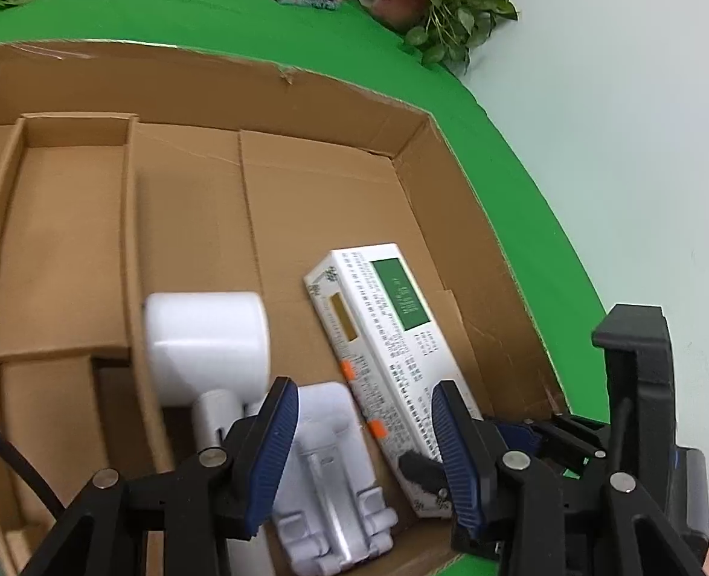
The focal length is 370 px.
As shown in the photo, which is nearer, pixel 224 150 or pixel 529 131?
pixel 224 150

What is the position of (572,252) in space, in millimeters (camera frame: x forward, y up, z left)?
(591, 66, -399)

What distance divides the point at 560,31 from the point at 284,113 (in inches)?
26.82

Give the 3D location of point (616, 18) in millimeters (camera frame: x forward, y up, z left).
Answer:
(436, 530, -509)

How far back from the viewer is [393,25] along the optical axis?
730 mm

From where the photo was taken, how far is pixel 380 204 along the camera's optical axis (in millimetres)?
332

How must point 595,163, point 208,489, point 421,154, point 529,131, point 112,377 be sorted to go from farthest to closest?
point 529,131 → point 595,163 → point 421,154 → point 112,377 → point 208,489

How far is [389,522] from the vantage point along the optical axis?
0.590 ft

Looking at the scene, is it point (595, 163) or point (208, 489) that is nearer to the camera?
point (208, 489)

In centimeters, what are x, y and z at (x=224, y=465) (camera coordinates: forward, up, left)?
(7.6, -4.1, 3.1)

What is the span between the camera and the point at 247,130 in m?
0.292

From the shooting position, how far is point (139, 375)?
12.3cm

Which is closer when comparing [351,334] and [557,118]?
[351,334]

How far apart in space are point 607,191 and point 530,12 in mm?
460

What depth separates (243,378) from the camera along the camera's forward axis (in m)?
0.155

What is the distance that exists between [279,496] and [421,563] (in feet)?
0.258

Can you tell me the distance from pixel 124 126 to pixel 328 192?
177 mm

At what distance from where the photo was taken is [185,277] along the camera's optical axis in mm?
211

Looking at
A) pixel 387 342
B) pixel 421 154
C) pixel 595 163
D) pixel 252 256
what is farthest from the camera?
pixel 595 163

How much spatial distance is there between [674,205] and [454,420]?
2.079 ft

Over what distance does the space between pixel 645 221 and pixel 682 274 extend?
0.373 feet

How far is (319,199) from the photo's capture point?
0.975 ft

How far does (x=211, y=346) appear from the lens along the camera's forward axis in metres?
0.148
